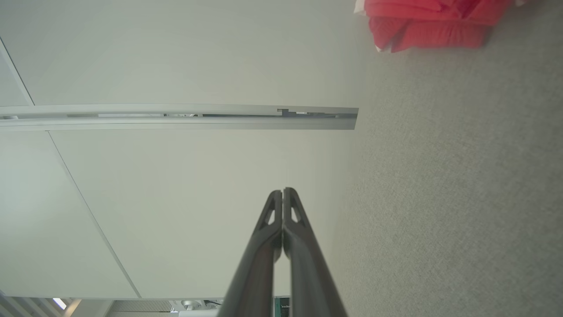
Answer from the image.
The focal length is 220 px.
more distant: the surface at column 167, row 175 or the garment at pixel column 430, row 26 ... The surface at column 167, row 175.
the surface at column 79, row 292 camera range ... 102 cm.
depth at the surface at column 446, row 243 ... 17 cm.
distance camera to the surface at column 127, row 180 ... 77 cm.
the surface at column 65, row 250/the surface at column 269, row 140 farther from lens ... The surface at column 65, row 250.
distance between the garment at pixel column 430, row 26 and the surface at column 155, row 237 ... 103 cm.
distance the surface at column 446, row 243 to the surface at column 127, row 180 ... 91 cm.
